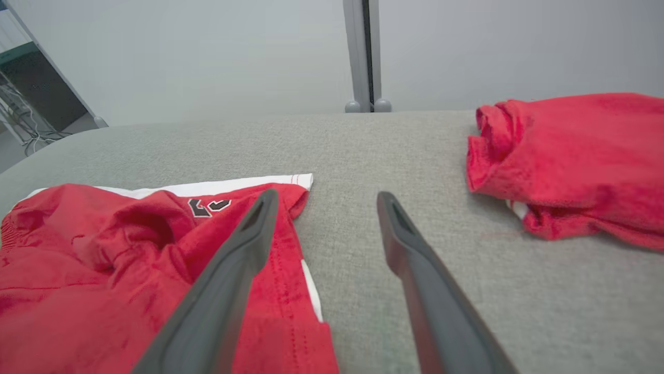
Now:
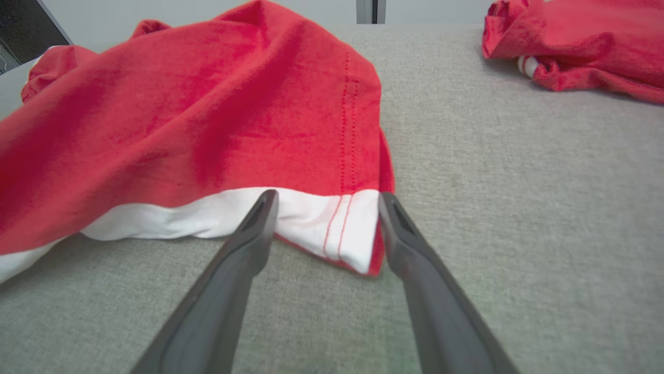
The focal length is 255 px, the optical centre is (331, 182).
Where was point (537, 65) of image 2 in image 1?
[526, 212]
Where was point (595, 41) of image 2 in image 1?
[591, 193]
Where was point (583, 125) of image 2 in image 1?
[582, 300]
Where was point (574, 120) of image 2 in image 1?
[571, 293]
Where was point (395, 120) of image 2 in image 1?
[365, 289]
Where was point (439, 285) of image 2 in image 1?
on the gripper
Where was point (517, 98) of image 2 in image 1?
[504, 253]
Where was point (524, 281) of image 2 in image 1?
out of view
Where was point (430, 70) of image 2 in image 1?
[409, 203]
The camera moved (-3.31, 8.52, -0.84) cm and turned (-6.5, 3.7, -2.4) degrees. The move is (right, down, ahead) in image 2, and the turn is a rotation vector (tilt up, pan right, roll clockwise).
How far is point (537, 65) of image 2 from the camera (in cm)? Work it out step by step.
Match in image 1: (526, 212)
Lens distortion: too large to triangulate
Depth ≈ 16.8 cm
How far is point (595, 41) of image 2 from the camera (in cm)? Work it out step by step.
Match in image 1: (591, 193)
Lens distortion: too large to triangulate
Depth ≈ 15.1 cm
